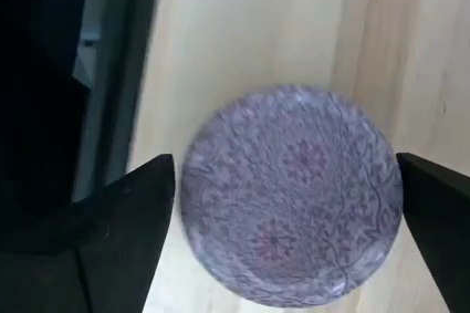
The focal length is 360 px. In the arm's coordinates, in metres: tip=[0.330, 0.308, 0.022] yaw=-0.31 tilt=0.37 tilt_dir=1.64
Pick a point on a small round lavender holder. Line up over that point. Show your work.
Small round lavender holder: at (288, 195)
Going straight down, the gripper lands at: (293, 174)
Gap right in the image ≈ 0.000 m
Gap up in the image ≈ -0.002 m
Image right, in the arm's axes = (cos(yaw), sin(yaw)) = (cos(-0.31), sin(-0.31)) = (0.952, -0.305)
Image up, in the arm's axes = (-sin(yaw), cos(yaw)) = (0.305, 0.952)
Move = gap right · image right + gap up · image up = 0.000 · (0.952, -0.305) + (-0.002) · (0.305, 0.952) = (-0.001, -0.002) m
New position = tip + move = (0.330, 0.308) + (-0.001, -0.002) = (0.329, 0.306) m
Length of the move = √((-0.001)² + (-0.002)²) = 0.002 m
Lined up to begin with (within 0.02 m)? 0.002 < 0.02, so yes
